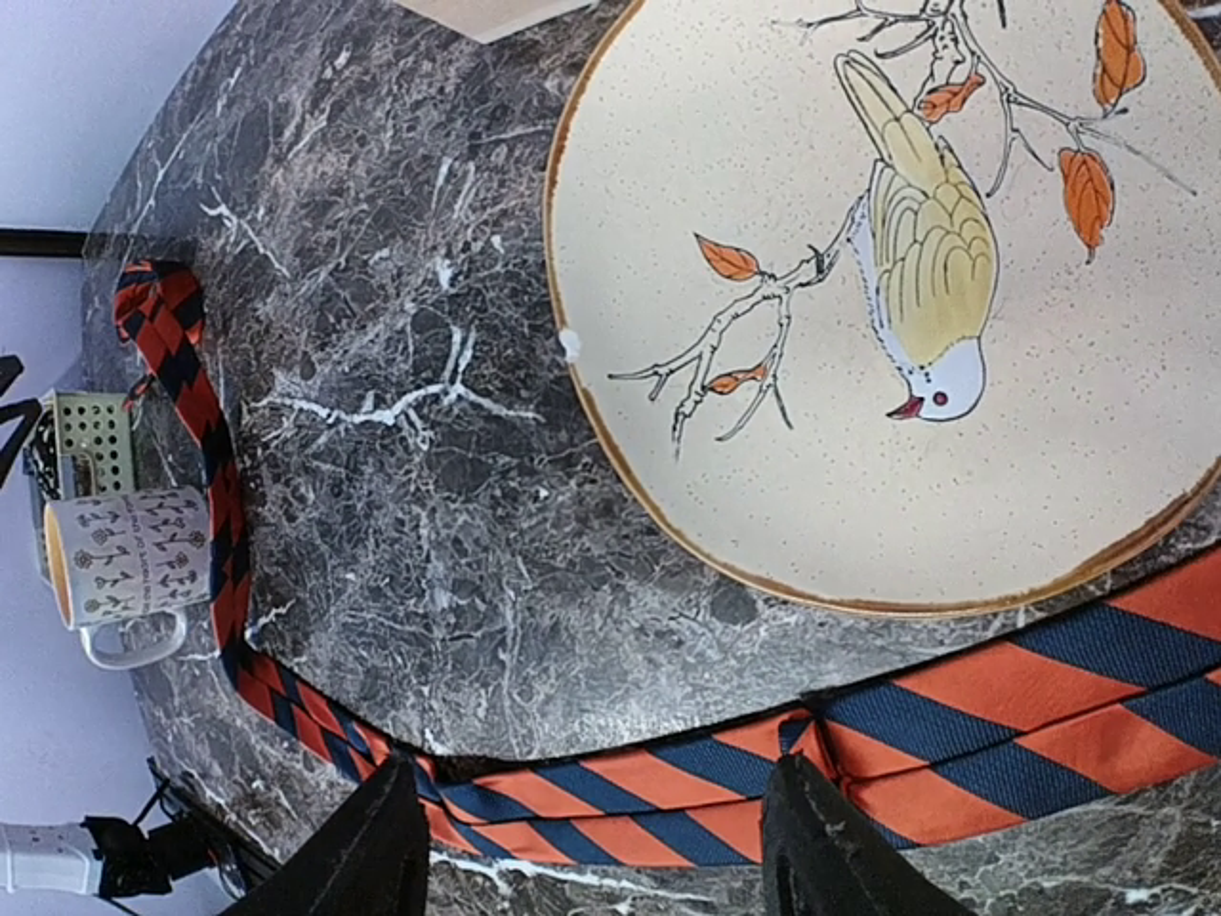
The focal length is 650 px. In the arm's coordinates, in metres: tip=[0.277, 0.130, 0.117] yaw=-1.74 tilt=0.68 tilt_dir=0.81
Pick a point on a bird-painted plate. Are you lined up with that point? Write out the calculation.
Bird-painted plate: pixel (884, 262)
Going straight down, the gripper lands at: (803, 606)
Gap right in the picture ≈ 0.024 m
Gap up in the picture ≈ 0.096 m
Picture right, in the arm's axes = (cos(yaw), sin(yaw)) = (cos(-1.74), sin(-1.74)) = (-0.168, -0.986)
Picture up, in the arm's axes = (-sin(yaw), cos(yaw)) = (0.986, -0.168)
Move = gap right × picture right + gap up × picture up = 0.024 × (-0.168, -0.986) + 0.096 × (0.986, -0.168) = (0.091, -0.040) m
Target = tip + move = (0.277, 0.130) + (0.091, -0.040) = (0.368, 0.090) m
Distance to move = √(0.091² + (-0.040)²) = 0.099 m
Lined up (within 0.02 m)? 0.099 ≥ 0.02, so no
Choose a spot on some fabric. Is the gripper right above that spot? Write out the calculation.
Fabric: pixel (1082, 707)
Going straight down, the gripper lands at: (803, 606)
Gap right in the picture ≈ 0.087 m
Gap up in the picture ≈ -0.020 m
Picture right, in the arm's axes = (cos(yaw), sin(yaw)) = (cos(-1.74), sin(-1.74)) = (-0.168, -0.986)
Picture up, in the arm's axes = (-sin(yaw), cos(yaw)) = (0.986, -0.168)
Move = gap right × picture right + gap up × picture up = 0.087 × (-0.168, -0.986) + (-0.020) × (0.986, -0.168) = (-0.034, -0.082) m
Target = tip + move = (0.277, 0.130) + (-0.034, -0.082) = (0.243, 0.048) m
Distance to move = √((-0.034)² + (-0.082)²) = 0.089 m
Lined up (within 0.02 m)? 0.089 ≥ 0.02, so no
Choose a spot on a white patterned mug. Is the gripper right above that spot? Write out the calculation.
White patterned mug: pixel (124, 554)
Going straight down, the gripper lands at: (803, 606)
Gap right in the picture ≈ -0.390 m
Gap up in the picture ≈ -0.029 m (measured parallel to the ground, though from here the point appears above the landing spot)
Picture right, in the arm's axes = (cos(yaw), sin(yaw)) = (cos(-1.74), sin(-1.74)) = (-0.168, -0.986)
Picture up, in the arm's axes = (-sin(yaw), cos(yaw)) = (0.986, -0.168)
Move = gap right × picture right + gap up × picture up = -0.390 × (-0.168, -0.986) + (-0.029) × (0.986, -0.168) = (0.037, 0.389) m
Target = tip + move = (0.277, 0.130) + (0.037, 0.389) = (0.314, 0.519) m
Distance to move = √(0.037² + 0.389²) = 0.391 m
Lined up (within 0.02 m)? 0.391 ≥ 0.02, so no
